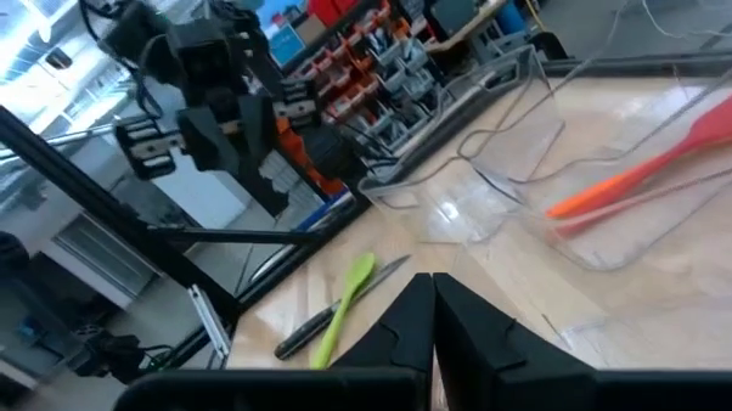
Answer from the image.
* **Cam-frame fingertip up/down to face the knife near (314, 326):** Down.
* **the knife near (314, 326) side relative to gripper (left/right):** Left.
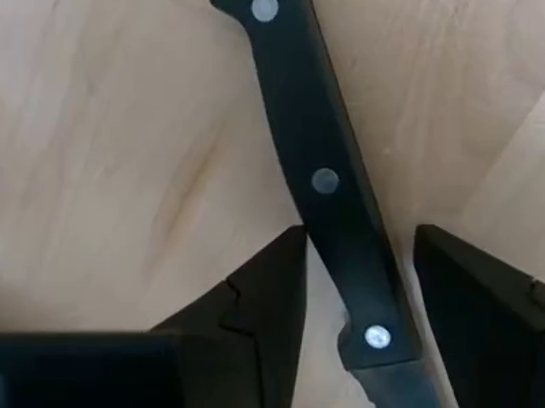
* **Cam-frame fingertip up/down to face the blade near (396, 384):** Down.
